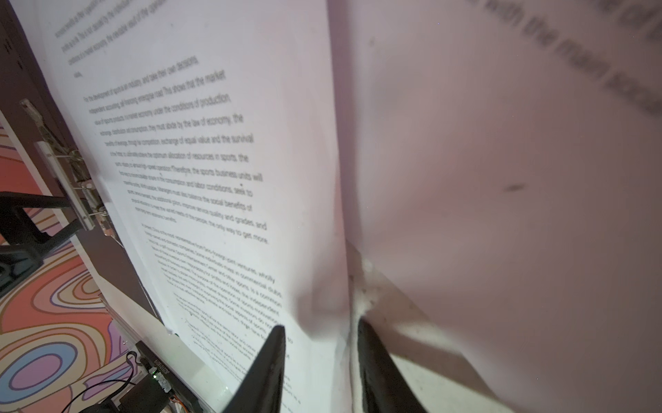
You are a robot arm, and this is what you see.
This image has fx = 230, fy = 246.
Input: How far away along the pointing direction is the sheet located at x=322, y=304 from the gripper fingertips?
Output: 0.007 meters
